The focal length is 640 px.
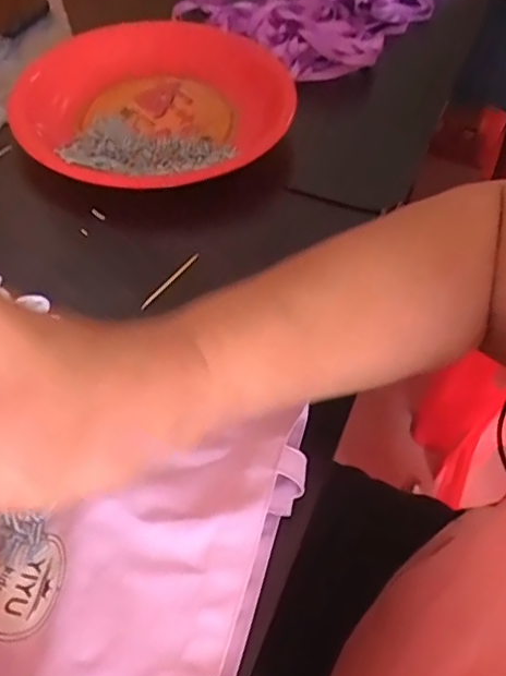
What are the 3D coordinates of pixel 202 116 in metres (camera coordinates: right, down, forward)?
(-0.043, -0.192, 0.556)

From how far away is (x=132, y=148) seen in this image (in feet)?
1.698

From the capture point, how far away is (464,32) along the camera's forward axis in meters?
0.929

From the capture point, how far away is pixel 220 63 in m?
0.570

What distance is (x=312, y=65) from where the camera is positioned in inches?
24.04

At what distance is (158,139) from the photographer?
52.4cm

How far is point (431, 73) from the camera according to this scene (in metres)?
1.036

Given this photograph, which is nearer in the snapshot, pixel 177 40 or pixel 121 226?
pixel 121 226

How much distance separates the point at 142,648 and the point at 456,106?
42.11 inches

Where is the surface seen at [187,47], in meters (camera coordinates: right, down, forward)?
(-0.058, -0.259, 0.573)

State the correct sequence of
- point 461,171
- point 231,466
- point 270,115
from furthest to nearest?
point 461,171 → point 270,115 → point 231,466

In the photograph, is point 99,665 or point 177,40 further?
point 177,40

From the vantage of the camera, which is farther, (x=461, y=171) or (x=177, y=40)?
(x=461, y=171)

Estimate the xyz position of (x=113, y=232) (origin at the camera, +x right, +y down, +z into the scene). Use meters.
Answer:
(-0.100, -0.076, 0.467)

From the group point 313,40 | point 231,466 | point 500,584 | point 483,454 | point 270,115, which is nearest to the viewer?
point 500,584

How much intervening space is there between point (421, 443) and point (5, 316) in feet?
3.521

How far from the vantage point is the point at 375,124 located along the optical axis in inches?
47.00

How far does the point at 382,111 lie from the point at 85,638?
1.081 m

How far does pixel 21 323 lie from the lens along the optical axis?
0.556ft

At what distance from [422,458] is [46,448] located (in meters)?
1.084

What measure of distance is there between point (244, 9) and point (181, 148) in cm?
21.4

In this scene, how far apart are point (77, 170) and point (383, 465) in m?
0.877

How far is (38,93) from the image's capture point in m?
0.522
